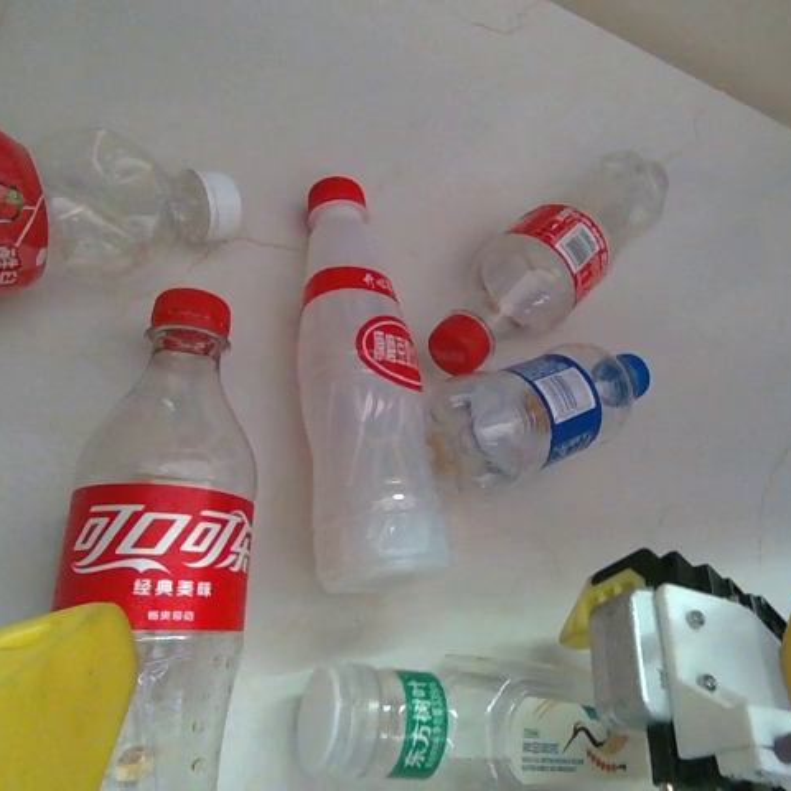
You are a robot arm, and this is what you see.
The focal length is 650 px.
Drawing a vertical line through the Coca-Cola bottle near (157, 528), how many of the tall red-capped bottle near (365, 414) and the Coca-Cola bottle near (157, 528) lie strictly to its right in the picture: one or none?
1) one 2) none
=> 1
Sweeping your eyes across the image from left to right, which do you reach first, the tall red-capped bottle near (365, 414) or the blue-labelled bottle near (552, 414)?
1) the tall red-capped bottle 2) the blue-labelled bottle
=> 1
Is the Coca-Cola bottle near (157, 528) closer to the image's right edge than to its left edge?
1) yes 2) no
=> 2
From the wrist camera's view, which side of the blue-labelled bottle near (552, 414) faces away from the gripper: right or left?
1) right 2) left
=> 1
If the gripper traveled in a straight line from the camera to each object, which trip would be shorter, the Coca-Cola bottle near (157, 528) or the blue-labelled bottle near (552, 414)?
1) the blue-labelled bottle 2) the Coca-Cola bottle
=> 2
